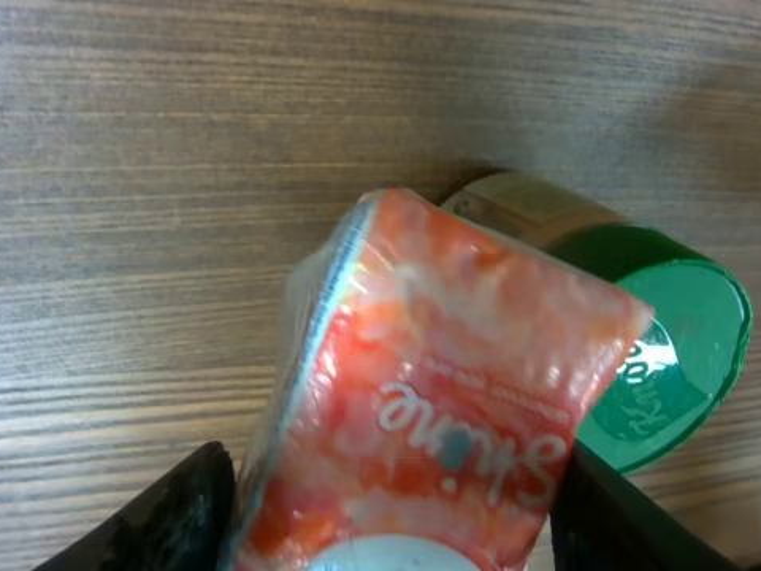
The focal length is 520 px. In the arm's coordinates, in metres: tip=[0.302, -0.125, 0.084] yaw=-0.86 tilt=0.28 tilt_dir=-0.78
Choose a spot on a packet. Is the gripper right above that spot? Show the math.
Packet: pixel (455, 343)
Going straight down, the gripper lands at: (390, 468)
Error right in the picture ≈ 0.006 m
Error up in the picture ≈ 0.033 m
Picture right, in the arm's axes = (cos(yaw), sin(yaw)) = (cos(-0.86), sin(-0.86)) = (0.652, -0.758)
Picture up, in the arm's axes = (-sin(yaw), cos(yaw)) = (0.758, 0.652)
Move = error right × picture right + error up × picture up = 0.006 × (0.652, -0.758) + 0.033 × (0.758, 0.652) = (0.029, 0.017) m
New position = tip + move = (0.302, -0.125) + (0.029, 0.017) = (0.331, -0.108) m
Length of the move = √(0.029² + 0.017²) = 0.034 m
Lined up (within 0.02 m)? 0.034 ≥ 0.02, so no
